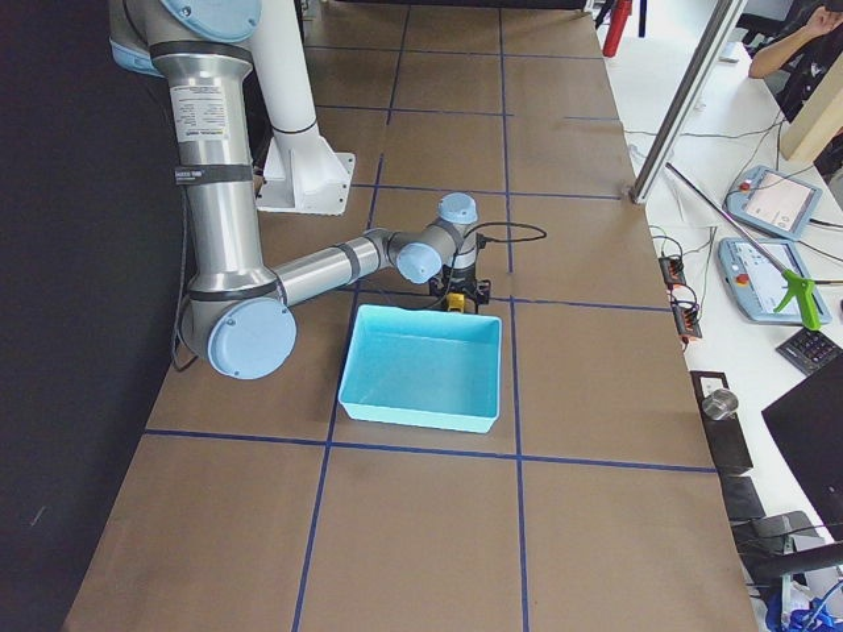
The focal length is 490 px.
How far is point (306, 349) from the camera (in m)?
1.151
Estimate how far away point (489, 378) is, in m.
1.107
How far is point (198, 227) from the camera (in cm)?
62.2
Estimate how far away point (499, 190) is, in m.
1.473
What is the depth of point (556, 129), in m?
1.645
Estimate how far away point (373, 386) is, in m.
1.095
